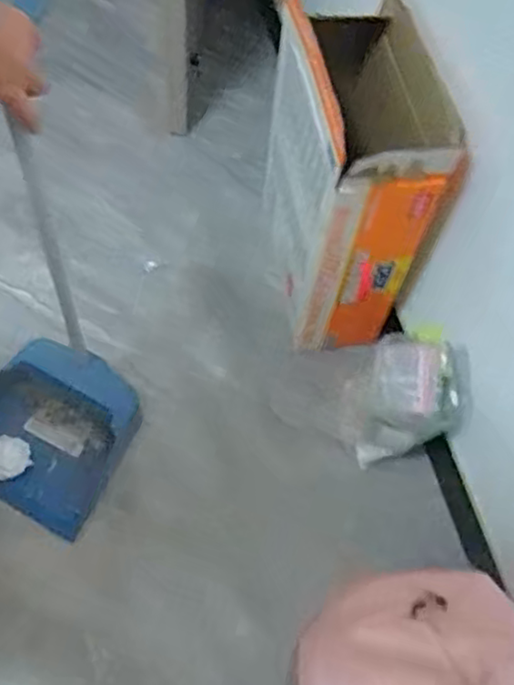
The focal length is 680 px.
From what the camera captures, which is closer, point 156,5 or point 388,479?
point 388,479

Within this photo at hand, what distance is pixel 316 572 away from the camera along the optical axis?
103.9 centimetres

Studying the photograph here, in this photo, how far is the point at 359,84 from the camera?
1024mm

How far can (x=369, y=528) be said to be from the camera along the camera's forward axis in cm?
107.5

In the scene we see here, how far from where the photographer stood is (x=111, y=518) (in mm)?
1056

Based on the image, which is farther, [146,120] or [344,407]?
[146,120]

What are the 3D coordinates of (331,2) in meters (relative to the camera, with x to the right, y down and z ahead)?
(0.137, -0.626, 1.210)

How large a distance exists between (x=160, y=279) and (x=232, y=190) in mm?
277

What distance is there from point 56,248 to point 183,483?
1.687 ft

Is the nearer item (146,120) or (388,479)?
(388,479)

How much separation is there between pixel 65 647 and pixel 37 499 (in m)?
0.21

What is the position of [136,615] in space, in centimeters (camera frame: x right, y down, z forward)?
(-17.8, 40.0, 101.7)

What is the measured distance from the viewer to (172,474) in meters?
1.11

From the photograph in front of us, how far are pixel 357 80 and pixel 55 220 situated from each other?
63.8 centimetres

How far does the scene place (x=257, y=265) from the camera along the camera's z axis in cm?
129.4

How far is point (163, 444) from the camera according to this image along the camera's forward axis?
1142 mm

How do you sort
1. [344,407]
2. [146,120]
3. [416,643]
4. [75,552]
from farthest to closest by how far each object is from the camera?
[146,120], [344,407], [75,552], [416,643]

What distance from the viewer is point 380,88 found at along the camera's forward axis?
1.00 metres

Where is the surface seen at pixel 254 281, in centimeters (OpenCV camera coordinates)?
(-0.5, -11.6, 127.8)

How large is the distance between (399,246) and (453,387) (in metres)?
0.22

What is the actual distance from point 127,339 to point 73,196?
13.13 inches

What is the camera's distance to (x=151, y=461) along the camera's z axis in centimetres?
111.9

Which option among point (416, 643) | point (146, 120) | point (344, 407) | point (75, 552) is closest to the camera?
point (416, 643)
